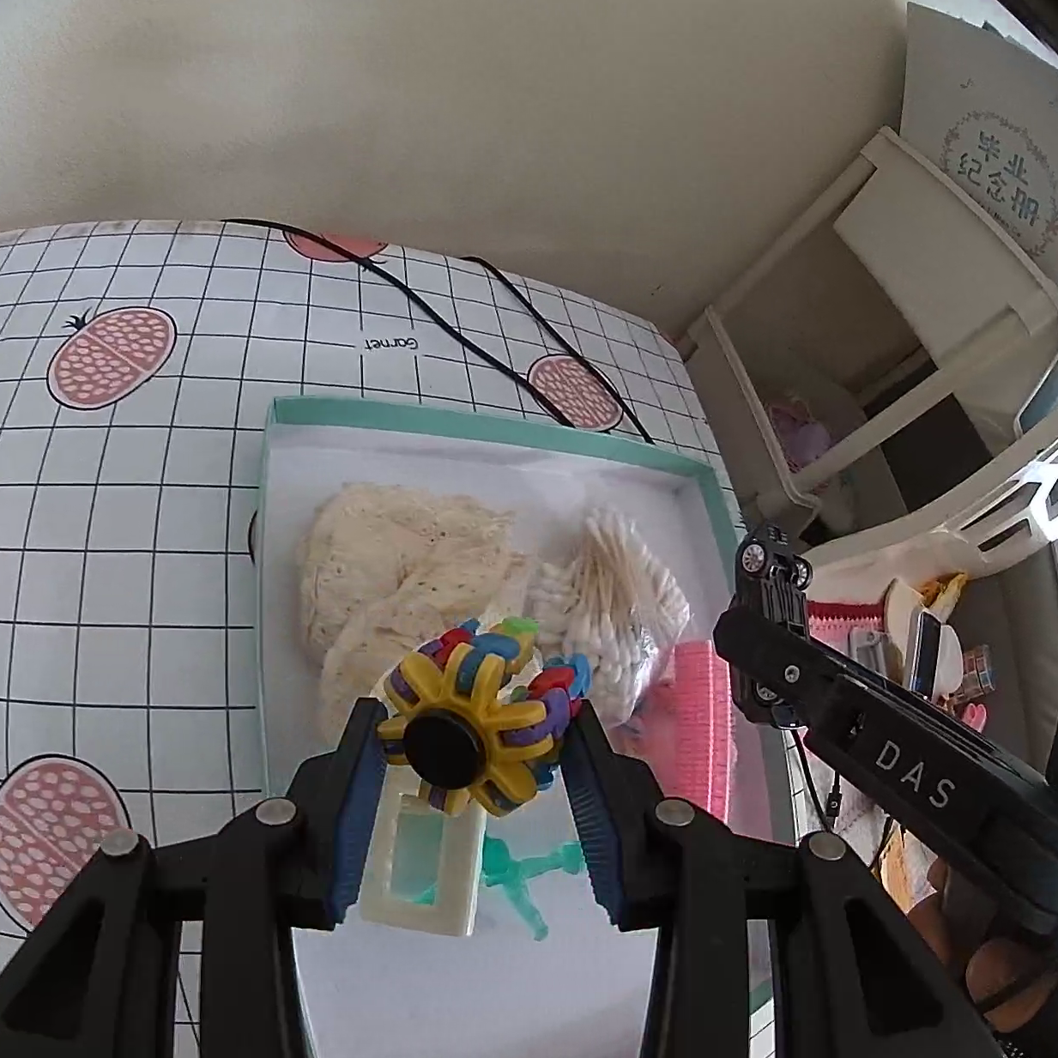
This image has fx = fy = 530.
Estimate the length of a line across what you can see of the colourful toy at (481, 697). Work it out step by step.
Actual span ≈ 4.5 cm
Endpoints: (438, 809), (513, 617)
Span in the image = √((513 − 438)² + (809 − 617)²) = 206 px
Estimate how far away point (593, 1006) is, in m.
0.17
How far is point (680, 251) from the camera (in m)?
0.38
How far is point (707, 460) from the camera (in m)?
0.33
